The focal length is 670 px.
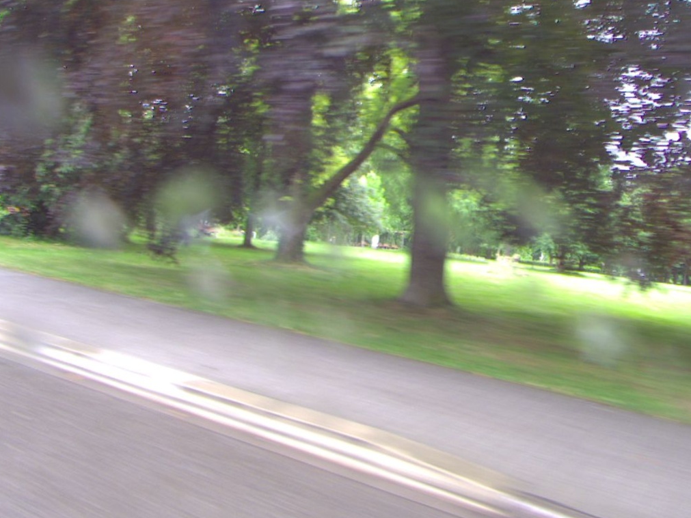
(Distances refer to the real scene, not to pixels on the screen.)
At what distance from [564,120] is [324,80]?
476 centimetres

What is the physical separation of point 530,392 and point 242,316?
4509 mm

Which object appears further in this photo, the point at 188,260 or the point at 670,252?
the point at 188,260

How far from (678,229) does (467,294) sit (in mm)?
6016

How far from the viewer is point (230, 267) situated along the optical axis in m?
20.9

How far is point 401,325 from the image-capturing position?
10490 mm

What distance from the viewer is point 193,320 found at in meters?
9.13

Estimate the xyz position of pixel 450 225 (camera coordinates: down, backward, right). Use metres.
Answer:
(-0.60, -12.43, 1.93)

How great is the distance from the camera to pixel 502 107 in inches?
266

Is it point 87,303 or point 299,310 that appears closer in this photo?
point 87,303

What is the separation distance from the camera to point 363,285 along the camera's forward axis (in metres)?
19.6

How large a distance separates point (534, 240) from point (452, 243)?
424 cm

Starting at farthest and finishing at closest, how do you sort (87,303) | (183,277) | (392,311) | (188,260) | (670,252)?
1. (188,260)
2. (670,252)
3. (183,277)
4. (392,311)
5. (87,303)

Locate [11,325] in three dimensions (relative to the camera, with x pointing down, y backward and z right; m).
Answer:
(0.71, -7.57, -3.70)

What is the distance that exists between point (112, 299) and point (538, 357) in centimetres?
624

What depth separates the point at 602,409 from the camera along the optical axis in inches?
264

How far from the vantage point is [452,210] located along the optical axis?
493 inches

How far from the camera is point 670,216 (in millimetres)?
17598

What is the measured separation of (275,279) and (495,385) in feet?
40.2

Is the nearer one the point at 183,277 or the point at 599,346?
the point at 599,346

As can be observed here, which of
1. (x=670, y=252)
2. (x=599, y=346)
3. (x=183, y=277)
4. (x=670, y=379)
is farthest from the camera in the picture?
(x=670, y=252)

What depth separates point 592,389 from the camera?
7297 mm

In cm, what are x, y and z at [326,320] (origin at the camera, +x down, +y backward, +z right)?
(90, -1019, -28)
